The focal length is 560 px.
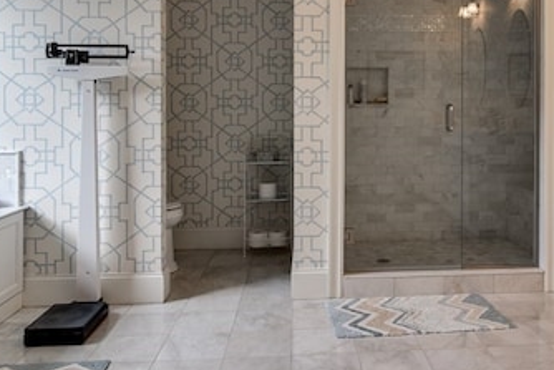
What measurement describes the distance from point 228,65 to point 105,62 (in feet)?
4.60

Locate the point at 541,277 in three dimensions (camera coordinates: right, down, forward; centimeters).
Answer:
(162, 58, 333)

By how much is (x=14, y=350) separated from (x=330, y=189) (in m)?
1.71

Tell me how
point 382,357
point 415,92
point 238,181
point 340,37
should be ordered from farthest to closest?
point 238,181, point 415,92, point 340,37, point 382,357

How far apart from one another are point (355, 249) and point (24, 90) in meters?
2.14

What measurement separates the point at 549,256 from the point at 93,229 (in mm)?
2643

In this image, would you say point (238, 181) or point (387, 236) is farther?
point (238, 181)

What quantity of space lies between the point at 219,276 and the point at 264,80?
159 cm

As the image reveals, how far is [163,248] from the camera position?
11.5ft

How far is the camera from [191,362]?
2674 millimetres

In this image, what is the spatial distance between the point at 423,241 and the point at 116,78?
7.19 ft

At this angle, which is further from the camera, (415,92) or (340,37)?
(415,92)

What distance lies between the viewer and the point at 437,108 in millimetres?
3796

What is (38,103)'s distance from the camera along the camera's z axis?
3411 millimetres

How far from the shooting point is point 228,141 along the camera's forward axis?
4.67 m

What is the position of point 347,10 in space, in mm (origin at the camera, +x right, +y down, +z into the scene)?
(456, -1133, 3548)

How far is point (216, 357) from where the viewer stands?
8.88 feet

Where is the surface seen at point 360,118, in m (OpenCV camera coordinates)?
(0.57, -0.45, 3.75)

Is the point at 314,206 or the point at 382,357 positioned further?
the point at 314,206

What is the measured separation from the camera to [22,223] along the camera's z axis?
348cm

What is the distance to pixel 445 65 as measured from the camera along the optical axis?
12.1 feet

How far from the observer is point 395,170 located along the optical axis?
3.94m

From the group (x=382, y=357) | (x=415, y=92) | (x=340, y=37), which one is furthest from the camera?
(x=415, y=92)
